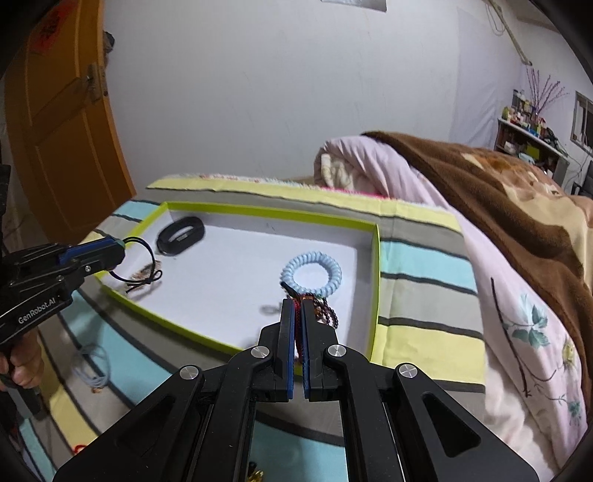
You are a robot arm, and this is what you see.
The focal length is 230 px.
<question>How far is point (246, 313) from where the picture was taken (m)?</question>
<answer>0.186 meters</answer>
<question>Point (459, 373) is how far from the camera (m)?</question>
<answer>0.125 meters</answer>
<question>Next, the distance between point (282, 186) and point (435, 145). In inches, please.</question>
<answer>17.6 inches</answer>
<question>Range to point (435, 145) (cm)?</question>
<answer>47.5 centimeters</answer>
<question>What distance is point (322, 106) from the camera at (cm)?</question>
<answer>106.1 centimeters</answer>
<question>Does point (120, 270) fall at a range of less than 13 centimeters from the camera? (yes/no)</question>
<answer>no</answer>
